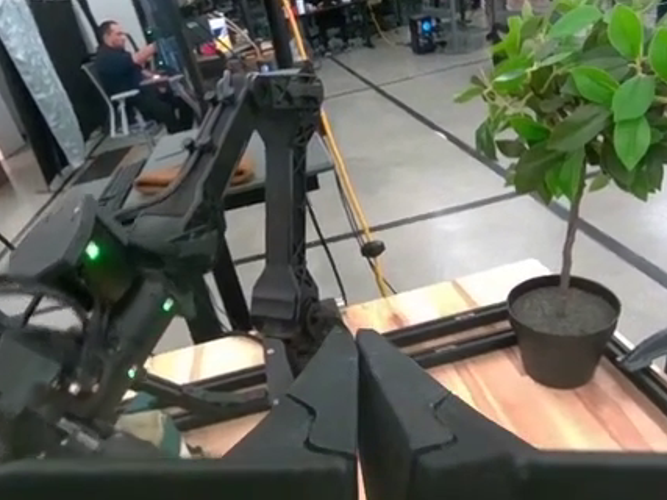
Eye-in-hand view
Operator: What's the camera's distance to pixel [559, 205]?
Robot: 279.2 cm
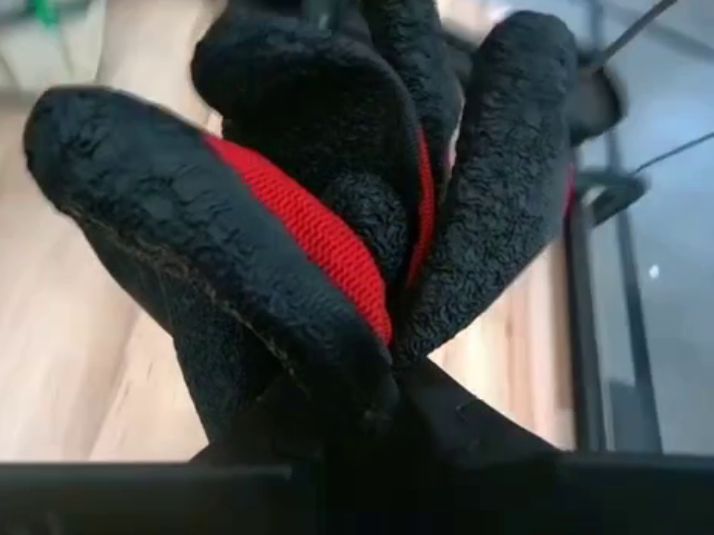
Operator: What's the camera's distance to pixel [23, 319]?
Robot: 32.6 cm
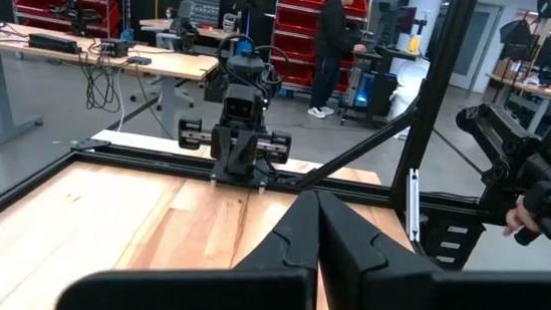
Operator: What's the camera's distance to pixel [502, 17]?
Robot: 464.0 cm
